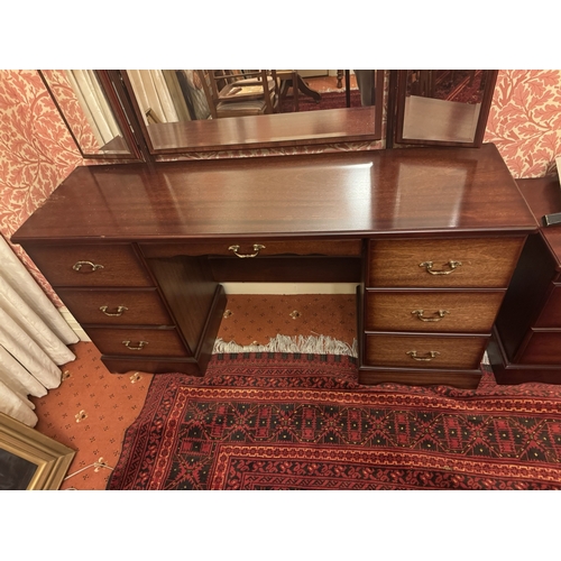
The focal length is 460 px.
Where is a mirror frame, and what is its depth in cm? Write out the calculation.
Position in the image: (251, 141)
Endpoints: (141, 132), (382, 126)
Size in the image = √((382 - 141)² + (132 - 126)²) = 241 px
Real size ≈ 77.7 cm
Depth = focal length × real size / size in the image = 460 × 77.7 / 241 = 148.3 cm
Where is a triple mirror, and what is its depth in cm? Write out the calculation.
Position in the image: (292, 117)
Endpoints: (60, 110), (487, 107)
Size in the image = √((487 - 60)² + (110 - 107)²) = 427 px
Real size ≈ 134.7 cm
Depth = focal length × real size / size in the image = 460 × 134.7 / 427 = 145.1 cm
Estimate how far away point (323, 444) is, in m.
1.583
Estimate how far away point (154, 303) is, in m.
1.540
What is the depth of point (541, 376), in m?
1.589
